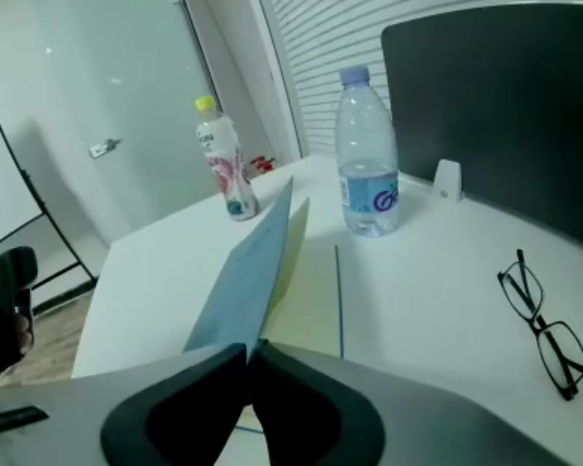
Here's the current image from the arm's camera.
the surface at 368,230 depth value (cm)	28.3
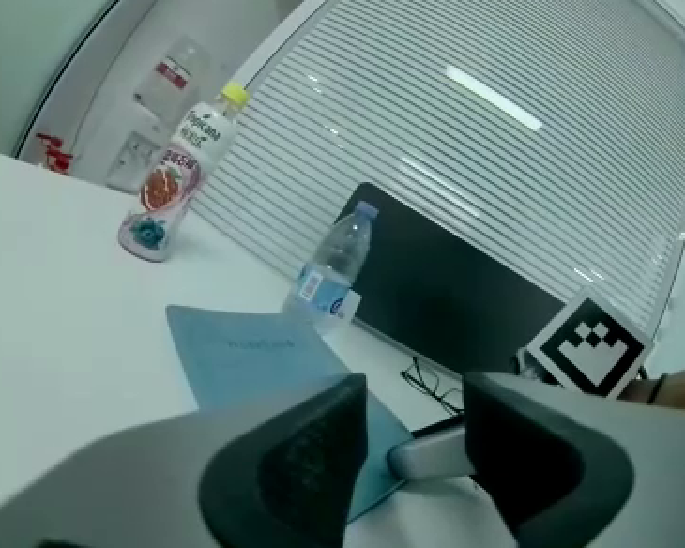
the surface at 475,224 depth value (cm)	55.3
